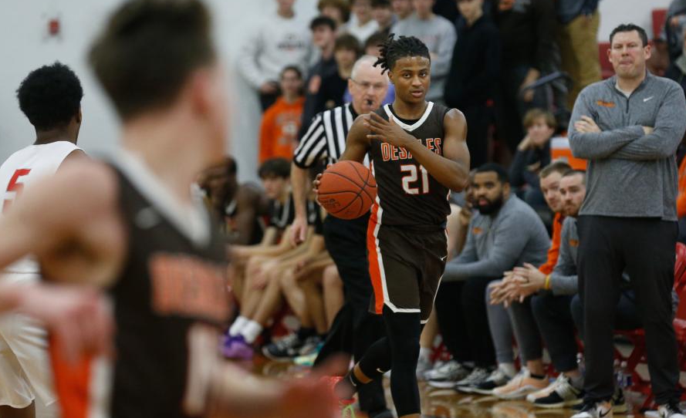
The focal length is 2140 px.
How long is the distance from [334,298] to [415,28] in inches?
133

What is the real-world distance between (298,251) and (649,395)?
617cm

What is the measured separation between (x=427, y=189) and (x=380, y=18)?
10.6 metres

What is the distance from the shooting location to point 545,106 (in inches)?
762

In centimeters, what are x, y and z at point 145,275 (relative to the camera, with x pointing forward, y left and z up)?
(431, 40, -13)

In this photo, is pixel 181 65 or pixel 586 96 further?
pixel 586 96

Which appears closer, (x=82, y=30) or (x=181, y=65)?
(x=181, y=65)

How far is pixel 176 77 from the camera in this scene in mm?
4397

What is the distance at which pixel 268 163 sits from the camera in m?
20.1

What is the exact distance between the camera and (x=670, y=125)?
12222 millimetres

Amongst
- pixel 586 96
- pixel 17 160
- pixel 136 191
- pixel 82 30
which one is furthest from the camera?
pixel 82 30

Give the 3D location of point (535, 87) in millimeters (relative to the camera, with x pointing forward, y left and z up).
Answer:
(19392, -1748, 1101)

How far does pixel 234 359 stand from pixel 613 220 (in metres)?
6.95

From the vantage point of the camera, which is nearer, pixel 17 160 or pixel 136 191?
pixel 136 191

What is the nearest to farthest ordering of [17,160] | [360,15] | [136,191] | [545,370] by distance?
[136,191], [17,160], [545,370], [360,15]

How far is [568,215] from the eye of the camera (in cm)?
1432

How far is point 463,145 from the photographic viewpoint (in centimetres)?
1069

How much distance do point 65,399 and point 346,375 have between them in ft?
30.1

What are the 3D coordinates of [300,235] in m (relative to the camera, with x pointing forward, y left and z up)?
(13.58, 0.27, -0.17)

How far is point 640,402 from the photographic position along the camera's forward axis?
46.1 feet

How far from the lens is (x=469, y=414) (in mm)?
13920

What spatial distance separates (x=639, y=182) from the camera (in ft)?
40.7

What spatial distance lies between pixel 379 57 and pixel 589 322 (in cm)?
230
